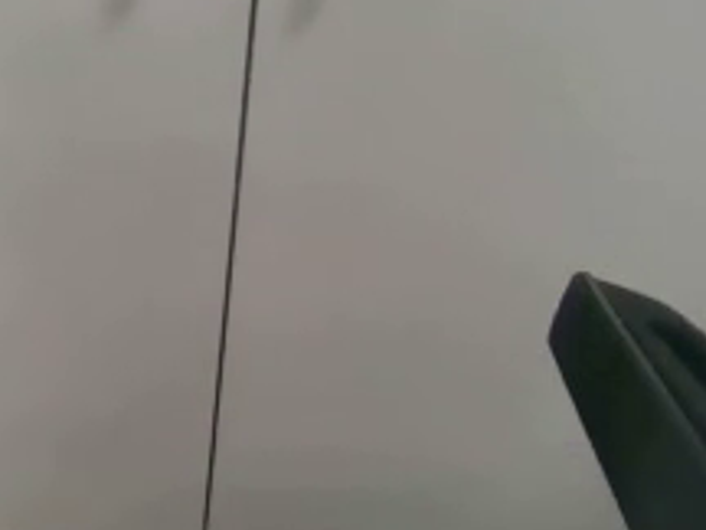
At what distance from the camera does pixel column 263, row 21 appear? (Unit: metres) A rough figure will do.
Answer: That's 0.48 m.
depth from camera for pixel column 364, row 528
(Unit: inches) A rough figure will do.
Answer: 28 in or so.
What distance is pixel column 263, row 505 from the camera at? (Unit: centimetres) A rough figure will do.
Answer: Looks like 69 cm.
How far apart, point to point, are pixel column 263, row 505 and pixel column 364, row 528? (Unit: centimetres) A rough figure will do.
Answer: Close to 7 cm.
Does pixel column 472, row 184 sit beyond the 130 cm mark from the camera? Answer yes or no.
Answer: No
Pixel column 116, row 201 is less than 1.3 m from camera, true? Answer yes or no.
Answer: Yes
